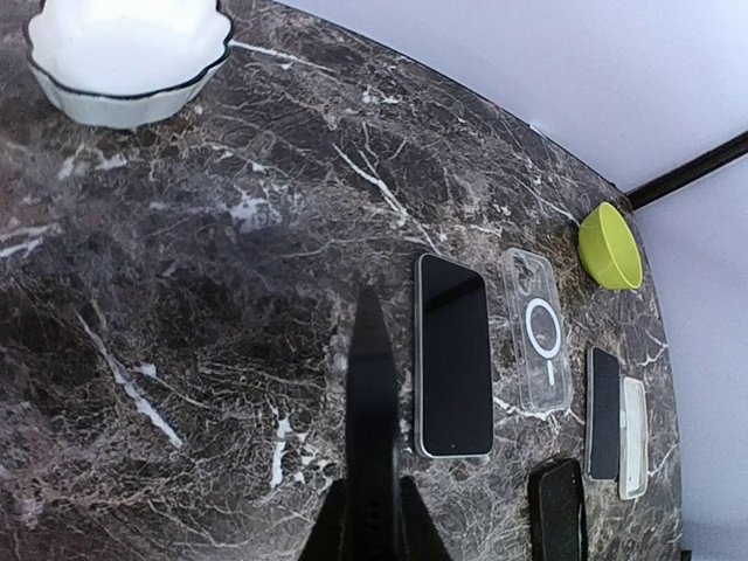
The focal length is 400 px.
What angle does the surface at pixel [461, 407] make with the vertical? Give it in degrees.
88°
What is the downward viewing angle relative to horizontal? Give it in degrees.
52°
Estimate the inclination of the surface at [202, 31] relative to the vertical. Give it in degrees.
49°
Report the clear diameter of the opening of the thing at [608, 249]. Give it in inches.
4 inches
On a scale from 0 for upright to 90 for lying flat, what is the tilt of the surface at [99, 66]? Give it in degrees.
89°
